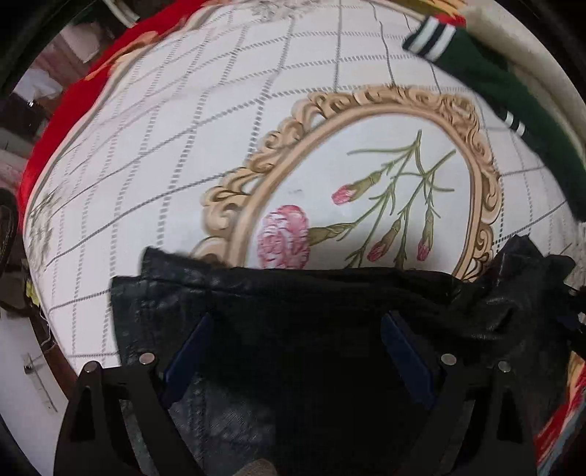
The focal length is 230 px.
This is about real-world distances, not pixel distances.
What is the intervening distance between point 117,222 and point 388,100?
0.277m

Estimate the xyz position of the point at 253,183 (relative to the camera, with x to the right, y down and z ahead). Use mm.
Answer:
(-32, -49, 158)

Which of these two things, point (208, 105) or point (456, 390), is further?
point (208, 105)

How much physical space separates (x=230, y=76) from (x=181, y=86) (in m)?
0.060

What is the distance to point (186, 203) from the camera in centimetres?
15.7

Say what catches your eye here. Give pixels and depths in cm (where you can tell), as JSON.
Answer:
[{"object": "red bedspread", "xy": [62, 106]}, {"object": "black leather jacket", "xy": [293, 308], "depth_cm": 12.3}, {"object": "white quilted blanket", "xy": [220, 121], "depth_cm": 16.4}]

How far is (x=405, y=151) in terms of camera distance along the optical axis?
0.514 feet

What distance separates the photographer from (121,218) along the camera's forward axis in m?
0.159

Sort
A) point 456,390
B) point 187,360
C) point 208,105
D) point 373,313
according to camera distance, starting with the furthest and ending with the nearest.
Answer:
point 208,105
point 373,313
point 187,360
point 456,390

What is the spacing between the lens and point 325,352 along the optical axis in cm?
11.6

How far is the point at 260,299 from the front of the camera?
0.124 meters

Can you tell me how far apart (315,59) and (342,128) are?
0.327ft

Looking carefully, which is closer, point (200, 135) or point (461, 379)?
point (461, 379)

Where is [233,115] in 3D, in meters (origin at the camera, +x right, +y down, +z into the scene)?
(-0.056, -0.116, 0.164)

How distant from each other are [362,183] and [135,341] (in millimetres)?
208

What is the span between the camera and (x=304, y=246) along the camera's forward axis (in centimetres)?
15.3

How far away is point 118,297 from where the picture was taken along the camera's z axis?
0.131m

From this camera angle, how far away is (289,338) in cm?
11.9
